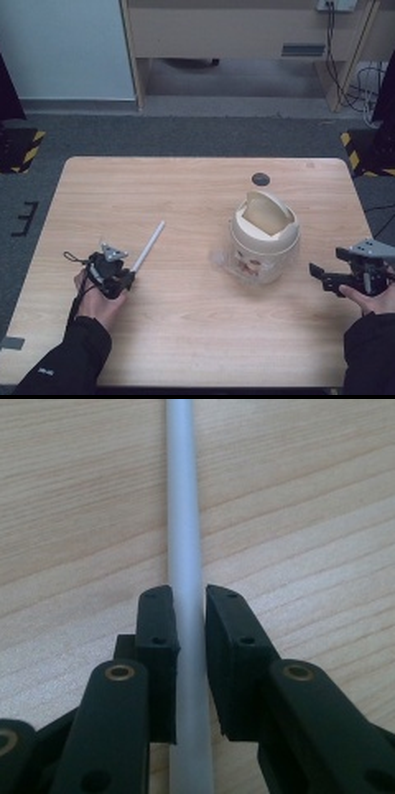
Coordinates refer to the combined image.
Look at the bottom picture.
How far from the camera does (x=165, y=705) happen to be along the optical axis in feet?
0.256

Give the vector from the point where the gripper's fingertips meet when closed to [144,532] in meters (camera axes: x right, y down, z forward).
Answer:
(-0.015, -0.032, 0.020)

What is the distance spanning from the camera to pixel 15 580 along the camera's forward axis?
0.120m

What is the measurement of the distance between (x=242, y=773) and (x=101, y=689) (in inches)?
2.51

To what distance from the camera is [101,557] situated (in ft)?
0.420

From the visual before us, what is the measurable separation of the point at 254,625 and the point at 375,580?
0.080 metres

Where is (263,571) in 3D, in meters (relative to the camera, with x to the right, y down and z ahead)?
(0.024, -0.009, 0.136)

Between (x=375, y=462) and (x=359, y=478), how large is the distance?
13 mm

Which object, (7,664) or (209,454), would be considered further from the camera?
(209,454)

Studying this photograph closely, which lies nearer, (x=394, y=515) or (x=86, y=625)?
(x=86, y=625)

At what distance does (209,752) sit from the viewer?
88 millimetres

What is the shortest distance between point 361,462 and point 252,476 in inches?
1.91

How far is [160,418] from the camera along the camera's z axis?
15.5cm

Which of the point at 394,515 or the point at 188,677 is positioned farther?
the point at 394,515

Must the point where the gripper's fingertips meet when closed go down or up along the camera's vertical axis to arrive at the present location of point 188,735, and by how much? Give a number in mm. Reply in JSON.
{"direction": "down", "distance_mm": 26}

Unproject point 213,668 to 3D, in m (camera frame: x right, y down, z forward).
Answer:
(0.004, 0.018, 0.090)

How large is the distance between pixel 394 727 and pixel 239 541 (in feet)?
0.263

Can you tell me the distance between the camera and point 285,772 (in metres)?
0.067

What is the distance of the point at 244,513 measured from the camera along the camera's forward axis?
0.144m

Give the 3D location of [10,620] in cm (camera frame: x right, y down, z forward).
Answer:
(-6.4, 0.8, 11.5)

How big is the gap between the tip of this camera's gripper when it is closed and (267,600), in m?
0.035

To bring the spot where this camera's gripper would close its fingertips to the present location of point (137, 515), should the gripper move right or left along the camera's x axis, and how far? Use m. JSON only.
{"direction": "left", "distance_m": 0.018}

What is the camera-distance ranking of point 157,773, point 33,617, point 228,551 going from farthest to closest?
point 228,551 → point 33,617 → point 157,773

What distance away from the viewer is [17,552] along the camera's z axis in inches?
4.87

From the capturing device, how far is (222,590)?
3.83 inches

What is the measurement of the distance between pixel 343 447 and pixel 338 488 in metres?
0.023

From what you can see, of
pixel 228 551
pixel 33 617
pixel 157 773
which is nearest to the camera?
pixel 157 773
